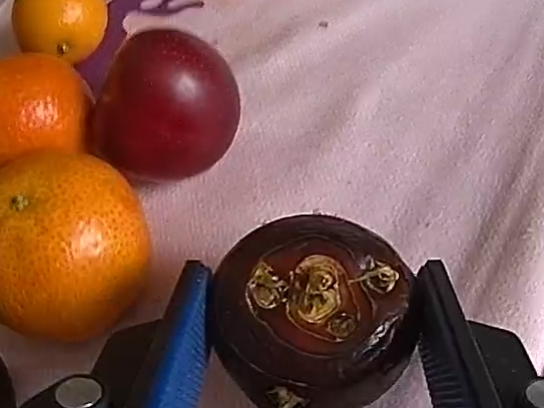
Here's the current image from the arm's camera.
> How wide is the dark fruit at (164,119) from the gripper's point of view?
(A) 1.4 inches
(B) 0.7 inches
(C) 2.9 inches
(A)
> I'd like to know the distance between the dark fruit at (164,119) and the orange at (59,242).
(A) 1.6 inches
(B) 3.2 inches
(A)
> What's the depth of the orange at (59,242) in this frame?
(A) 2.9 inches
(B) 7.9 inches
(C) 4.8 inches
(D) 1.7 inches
(C)
